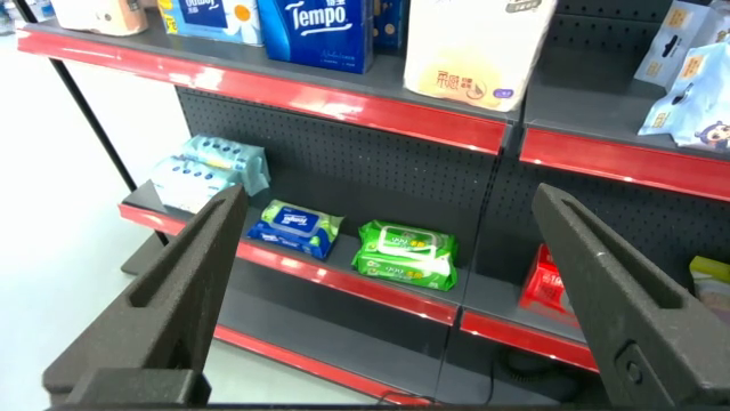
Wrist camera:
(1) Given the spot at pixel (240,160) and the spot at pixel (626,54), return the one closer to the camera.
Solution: spot at pixel (626,54)
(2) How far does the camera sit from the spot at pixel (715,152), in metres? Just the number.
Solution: 0.39
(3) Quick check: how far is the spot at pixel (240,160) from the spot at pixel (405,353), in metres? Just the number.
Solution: 0.64
